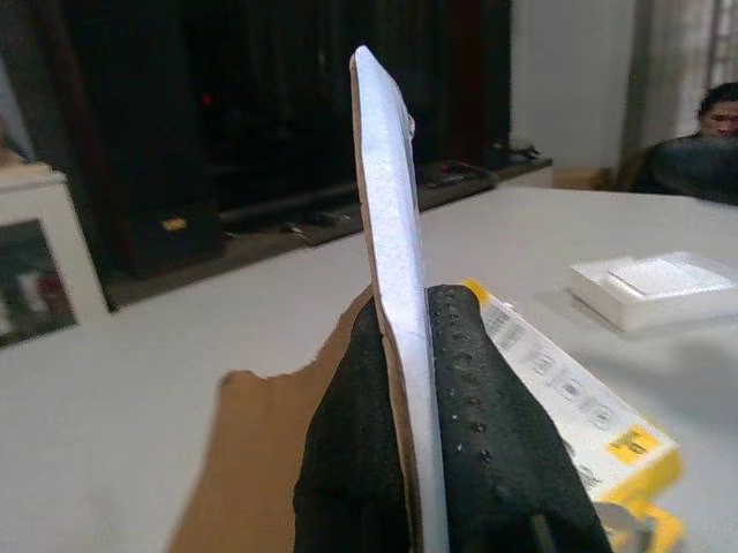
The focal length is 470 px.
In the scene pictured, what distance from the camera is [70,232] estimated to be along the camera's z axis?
907 mm

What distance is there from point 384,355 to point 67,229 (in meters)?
1.03

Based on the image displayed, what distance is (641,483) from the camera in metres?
0.22

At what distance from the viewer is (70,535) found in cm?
27.6

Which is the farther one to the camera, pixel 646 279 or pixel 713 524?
pixel 646 279

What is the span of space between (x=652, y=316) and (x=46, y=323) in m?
1.08

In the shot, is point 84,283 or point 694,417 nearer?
point 694,417

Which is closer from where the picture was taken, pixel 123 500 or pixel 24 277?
pixel 123 500

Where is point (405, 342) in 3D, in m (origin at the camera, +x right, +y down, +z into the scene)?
(0.005, 0.010, 0.069)

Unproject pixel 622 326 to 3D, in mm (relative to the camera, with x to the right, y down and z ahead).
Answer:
(231, 47, 422)

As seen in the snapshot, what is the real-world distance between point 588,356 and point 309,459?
38.2cm

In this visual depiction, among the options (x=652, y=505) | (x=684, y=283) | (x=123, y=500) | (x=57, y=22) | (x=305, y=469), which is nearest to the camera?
(x=305, y=469)

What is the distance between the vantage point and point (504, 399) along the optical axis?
6.3 cm

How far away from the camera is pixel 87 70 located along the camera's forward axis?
0.89 meters

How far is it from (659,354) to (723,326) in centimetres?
8.4

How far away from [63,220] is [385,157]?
1015 mm

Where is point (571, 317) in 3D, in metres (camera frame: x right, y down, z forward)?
(0.200, 0.042, 0.459)

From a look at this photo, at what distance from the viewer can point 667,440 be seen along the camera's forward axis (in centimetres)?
23.2

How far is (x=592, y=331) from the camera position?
430 millimetres

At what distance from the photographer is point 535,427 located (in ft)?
0.20

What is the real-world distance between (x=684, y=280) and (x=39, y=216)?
1.03 meters

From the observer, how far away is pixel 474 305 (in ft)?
0.27

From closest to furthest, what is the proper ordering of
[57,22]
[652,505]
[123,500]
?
1. [652,505]
2. [123,500]
3. [57,22]
